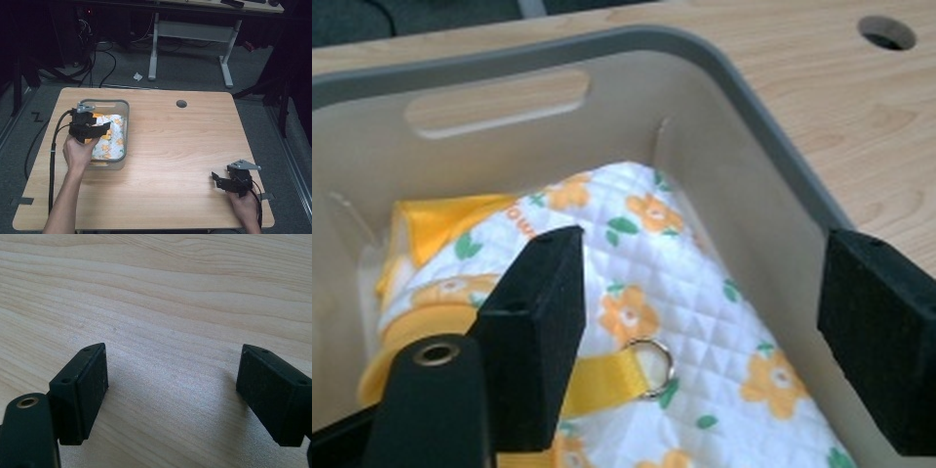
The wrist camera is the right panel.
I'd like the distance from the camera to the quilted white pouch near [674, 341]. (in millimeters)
207
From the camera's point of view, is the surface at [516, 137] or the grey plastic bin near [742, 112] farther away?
surface at [516, 137]
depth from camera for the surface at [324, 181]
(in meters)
0.216
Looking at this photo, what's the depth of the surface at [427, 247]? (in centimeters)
22.8
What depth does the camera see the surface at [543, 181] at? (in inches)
10.6
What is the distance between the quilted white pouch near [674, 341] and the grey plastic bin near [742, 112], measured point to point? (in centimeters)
10.2
